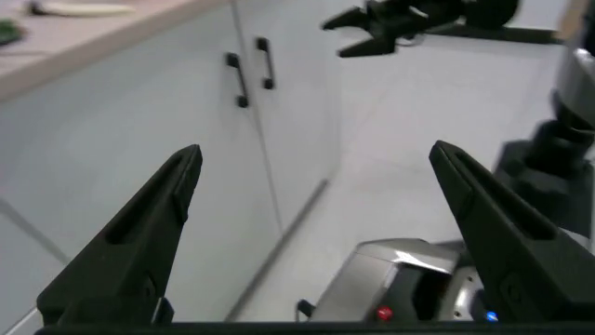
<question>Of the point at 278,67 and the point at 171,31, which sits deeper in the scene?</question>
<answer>the point at 278,67</answer>
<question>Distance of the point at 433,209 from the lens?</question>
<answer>around 111.5 cm</answer>
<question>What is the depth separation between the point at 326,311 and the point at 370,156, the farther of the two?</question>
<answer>around 64.1 cm</answer>
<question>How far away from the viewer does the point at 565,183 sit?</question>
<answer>around 51.4 cm</answer>
